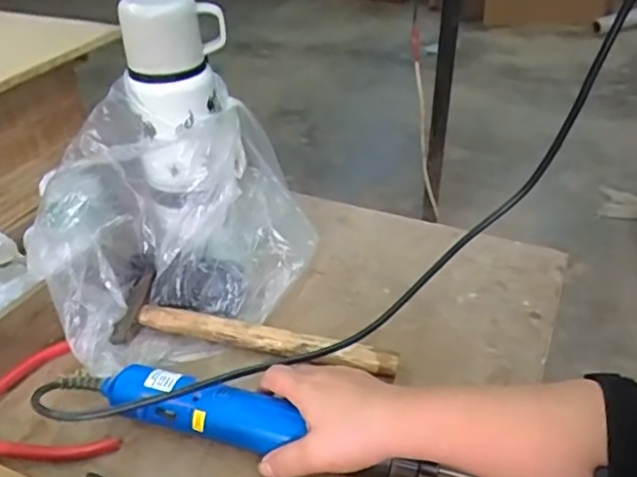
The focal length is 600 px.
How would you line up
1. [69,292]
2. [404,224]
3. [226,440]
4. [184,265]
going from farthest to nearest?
[404,224] → [184,265] → [69,292] → [226,440]

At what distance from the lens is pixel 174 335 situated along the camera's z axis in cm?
51.8

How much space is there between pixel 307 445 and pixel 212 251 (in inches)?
8.59

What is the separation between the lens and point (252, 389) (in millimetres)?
451

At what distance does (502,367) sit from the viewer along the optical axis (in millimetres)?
495

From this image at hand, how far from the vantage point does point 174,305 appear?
0.535 meters

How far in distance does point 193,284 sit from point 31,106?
0.728 feet

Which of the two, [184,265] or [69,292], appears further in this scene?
[184,265]

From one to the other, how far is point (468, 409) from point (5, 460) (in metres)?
0.321

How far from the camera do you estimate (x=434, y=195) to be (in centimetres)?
137.9

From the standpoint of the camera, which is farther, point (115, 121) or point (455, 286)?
point (455, 286)

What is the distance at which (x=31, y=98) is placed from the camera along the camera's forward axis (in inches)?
21.23

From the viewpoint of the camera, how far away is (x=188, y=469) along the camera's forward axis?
0.421 meters

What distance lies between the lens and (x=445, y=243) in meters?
0.631

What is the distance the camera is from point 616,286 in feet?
4.903

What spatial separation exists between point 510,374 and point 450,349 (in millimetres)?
52

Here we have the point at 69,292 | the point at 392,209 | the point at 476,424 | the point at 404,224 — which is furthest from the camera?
the point at 392,209

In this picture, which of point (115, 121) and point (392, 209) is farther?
point (392, 209)

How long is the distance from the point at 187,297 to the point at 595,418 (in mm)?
339

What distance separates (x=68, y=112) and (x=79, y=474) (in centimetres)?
34.5

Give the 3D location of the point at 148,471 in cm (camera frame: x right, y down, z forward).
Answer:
(-12.0, 16.5, 42.2)

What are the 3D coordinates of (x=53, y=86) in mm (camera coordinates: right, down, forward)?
(-247, -142, 556)

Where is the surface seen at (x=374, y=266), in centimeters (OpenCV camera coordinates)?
(5.6, 2.8, 59.9)
